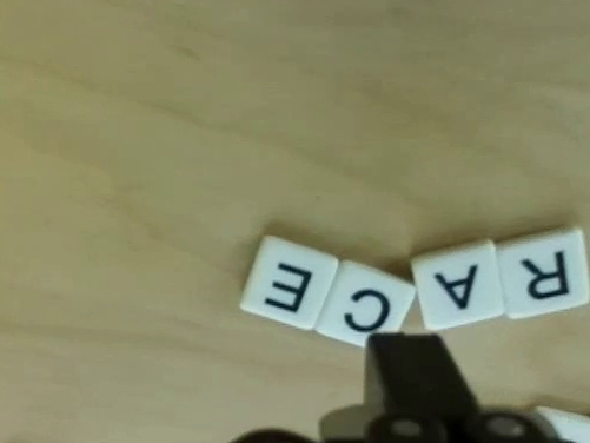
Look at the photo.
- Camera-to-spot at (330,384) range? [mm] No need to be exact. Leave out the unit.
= 211
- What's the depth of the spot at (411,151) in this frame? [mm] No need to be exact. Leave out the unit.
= 188
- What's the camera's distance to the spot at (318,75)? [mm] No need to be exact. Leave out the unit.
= 182
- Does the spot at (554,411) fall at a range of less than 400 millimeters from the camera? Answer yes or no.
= yes
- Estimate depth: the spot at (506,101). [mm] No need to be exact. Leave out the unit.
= 184
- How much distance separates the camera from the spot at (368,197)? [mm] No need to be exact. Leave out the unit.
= 192
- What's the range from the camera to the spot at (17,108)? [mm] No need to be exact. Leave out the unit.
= 184
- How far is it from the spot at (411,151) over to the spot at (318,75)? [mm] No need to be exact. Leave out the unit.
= 26
